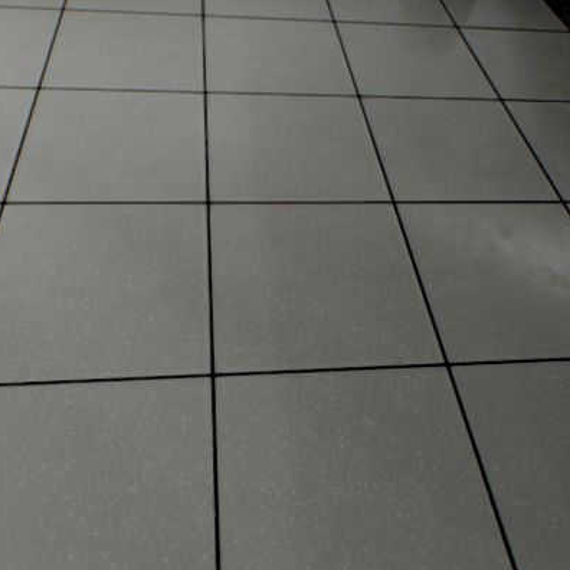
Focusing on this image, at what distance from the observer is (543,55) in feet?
6.26

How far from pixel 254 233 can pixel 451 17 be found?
1.49 m

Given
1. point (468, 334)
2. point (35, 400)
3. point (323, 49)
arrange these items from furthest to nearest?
1. point (323, 49)
2. point (468, 334)
3. point (35, 400)

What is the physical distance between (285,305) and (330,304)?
0.34 feet

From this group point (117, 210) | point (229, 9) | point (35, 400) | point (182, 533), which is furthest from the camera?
point (229, 9)

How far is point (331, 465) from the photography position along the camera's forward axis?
83cm

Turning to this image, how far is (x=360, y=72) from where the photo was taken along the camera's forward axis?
5.56 feet

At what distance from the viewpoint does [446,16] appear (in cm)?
203

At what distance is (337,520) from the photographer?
768 mm

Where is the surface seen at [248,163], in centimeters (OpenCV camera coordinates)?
(-11, -33, 134)

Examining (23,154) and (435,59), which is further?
(435,59)

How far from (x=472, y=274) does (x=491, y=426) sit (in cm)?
40

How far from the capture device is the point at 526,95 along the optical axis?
5.61ft

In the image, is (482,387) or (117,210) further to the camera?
(117,210)

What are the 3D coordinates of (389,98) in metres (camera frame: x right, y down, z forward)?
(0.34, -0.61, 1.61)

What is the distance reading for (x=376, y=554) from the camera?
2.43 feet

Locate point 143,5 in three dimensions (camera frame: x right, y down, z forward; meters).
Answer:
(-0.54, -1.04, 1.84)

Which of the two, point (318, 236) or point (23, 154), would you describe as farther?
point (23, 154)

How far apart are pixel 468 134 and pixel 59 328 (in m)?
1.32

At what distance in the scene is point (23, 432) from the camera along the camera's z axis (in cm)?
80

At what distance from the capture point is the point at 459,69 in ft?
5.83

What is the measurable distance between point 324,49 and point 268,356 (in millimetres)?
1293

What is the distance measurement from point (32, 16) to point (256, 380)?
161 centimetres
